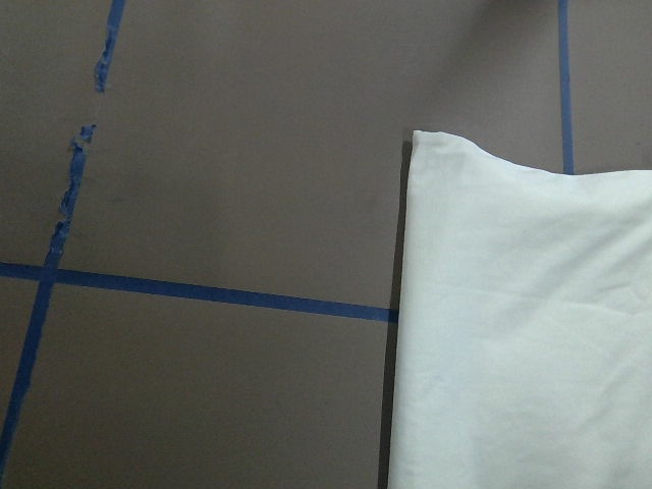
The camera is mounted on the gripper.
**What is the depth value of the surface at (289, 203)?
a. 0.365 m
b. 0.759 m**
a

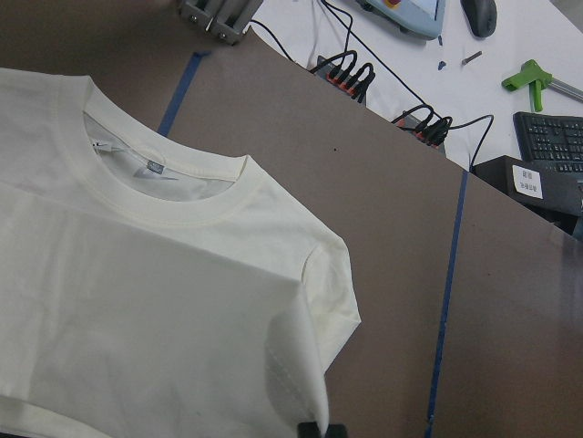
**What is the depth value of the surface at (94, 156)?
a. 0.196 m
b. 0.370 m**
b

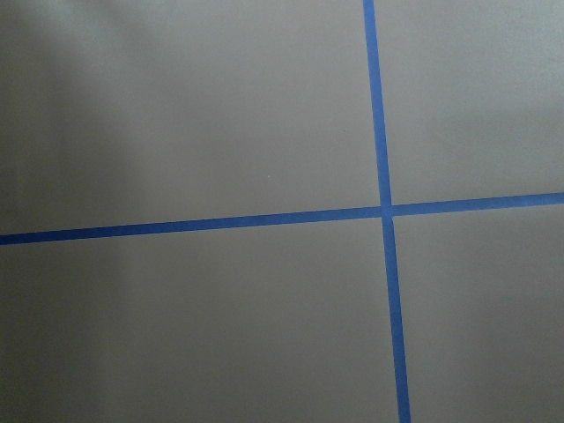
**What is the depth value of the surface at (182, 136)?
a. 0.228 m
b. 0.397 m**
b

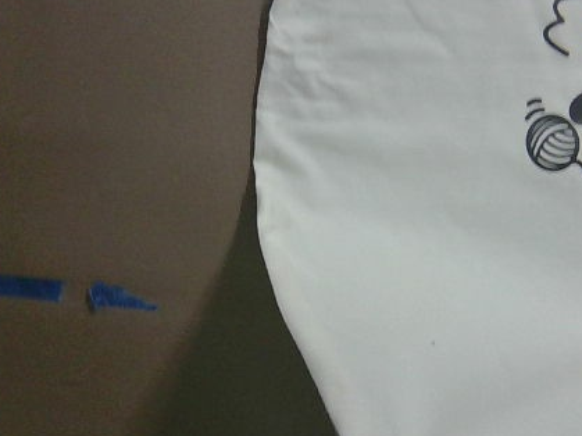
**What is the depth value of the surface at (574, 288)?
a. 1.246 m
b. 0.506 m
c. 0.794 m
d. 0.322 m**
d

